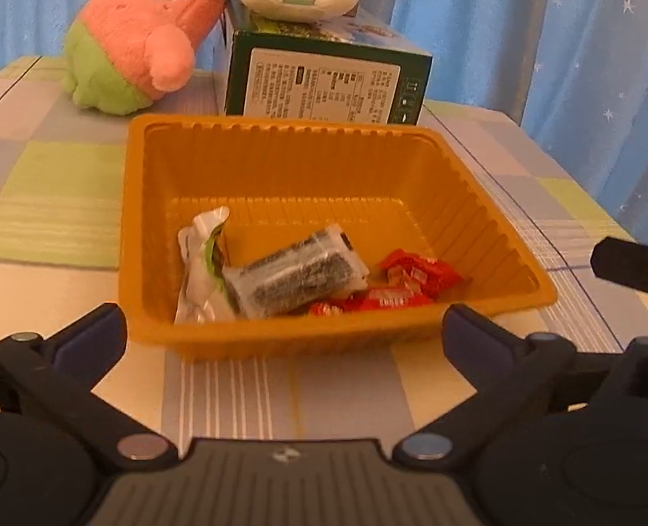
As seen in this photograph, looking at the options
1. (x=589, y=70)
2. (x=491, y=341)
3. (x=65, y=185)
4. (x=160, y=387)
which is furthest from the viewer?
(x=589, y=70)

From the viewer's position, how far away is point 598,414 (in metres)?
0.067

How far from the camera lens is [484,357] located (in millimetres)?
114

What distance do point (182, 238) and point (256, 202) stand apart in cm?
8.4

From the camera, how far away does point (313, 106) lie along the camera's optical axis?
456mm

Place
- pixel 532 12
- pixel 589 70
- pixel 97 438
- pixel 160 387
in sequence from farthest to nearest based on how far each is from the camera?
pixel 589 70, pixel 532 12, pixel 160 387, pixel 97 438

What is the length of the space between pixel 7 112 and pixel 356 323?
45.2cm

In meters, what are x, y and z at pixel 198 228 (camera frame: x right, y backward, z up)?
(-0.087, -0.327, 0.023)

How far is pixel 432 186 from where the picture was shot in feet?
1.363

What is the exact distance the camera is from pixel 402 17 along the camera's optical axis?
2.421 ft

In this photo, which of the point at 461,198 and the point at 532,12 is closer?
the point at 461,198

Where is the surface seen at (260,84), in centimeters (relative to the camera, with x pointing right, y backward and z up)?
(-5.8, -42.9, 16.6)

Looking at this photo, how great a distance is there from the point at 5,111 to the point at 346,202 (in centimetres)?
38.7

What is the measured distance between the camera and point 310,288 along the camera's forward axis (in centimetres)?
30.7

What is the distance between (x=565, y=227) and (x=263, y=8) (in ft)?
1.291

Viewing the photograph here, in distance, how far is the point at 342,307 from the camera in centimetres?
31.6

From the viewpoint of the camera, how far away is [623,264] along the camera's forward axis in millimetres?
181

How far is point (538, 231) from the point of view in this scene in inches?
18.83

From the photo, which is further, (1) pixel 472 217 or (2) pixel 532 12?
(2) pixel 532 12

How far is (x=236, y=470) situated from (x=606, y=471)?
50mm

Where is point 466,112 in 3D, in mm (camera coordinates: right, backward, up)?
(230, -721, 232)

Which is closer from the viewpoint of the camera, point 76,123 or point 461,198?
point 461,198

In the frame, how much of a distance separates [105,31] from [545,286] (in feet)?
1.526
